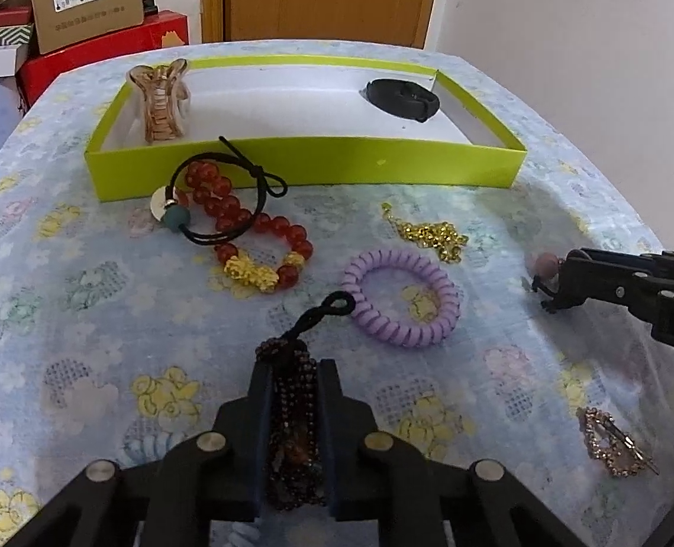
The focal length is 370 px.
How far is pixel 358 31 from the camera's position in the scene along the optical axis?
1.060 meters

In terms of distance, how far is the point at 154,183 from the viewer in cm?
17.6

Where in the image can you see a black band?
(405, 98)

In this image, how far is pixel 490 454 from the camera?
0.396ft

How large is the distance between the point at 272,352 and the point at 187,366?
0.036m

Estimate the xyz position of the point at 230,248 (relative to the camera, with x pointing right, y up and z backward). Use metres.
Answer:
(-0.048, 0.012, -0.158)

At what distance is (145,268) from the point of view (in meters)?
0.151

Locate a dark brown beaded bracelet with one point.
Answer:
[295, 403]

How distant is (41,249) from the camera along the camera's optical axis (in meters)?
0.147

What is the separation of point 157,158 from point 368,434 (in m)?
0.163

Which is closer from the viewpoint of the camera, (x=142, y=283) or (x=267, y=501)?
(x=267, y=501)

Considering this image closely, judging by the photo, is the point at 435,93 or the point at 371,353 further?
the point at 435,93

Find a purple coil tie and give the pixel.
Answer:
(402, 299)

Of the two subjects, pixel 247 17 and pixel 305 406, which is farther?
pixel 247 17

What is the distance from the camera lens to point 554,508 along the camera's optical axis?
10.6 centimetres

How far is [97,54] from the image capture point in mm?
542

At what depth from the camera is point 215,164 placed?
0.570 feet

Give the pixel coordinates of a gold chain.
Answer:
(431, 234)

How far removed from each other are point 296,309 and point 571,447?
0.141 metres

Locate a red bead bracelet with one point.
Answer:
(239, 225)

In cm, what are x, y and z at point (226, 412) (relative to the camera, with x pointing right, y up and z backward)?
(-2.7, -3.5, -8.4)

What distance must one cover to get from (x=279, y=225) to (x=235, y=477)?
12.7 cm

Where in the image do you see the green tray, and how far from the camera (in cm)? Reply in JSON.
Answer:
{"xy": [310, 160], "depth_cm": 19.0}
